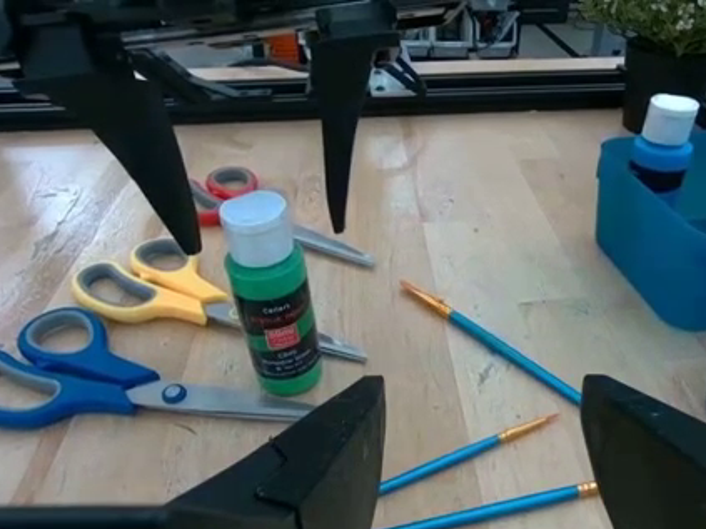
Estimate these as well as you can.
what's the camera-frame offset from the blue paint bottle at x=658, y=164 to the yellow-handled scissors at x=172, y=292 (left/right, up/down, forward/back)?
Options: right by 11.2 in, up by 3.0 in, back by 0.1 in | right by 11.2 in, down by 3.0 in, back by 0.1 in | left by 11.2 in, down by 3.0 in, back by 0.1 in | left by 11.2 in, up by 3.0 in, back by 0.1 in
left by 11.2 in, down by 3.0 in, back by 0.1 in
The blue paint bottle at x=658, y=164 remains still. In the picture, must the blue bin at x=678, y=249 travel down or up to get to it?
Options: down | up
up
Quick check: is the hand left or right of the blue bin at x=678, y=249 in the frame?
Options: right | left
left
State whether the green paint bottle at x=266, y=257 appears to the left or right of the gripper in the photo.
Options: left | right
left
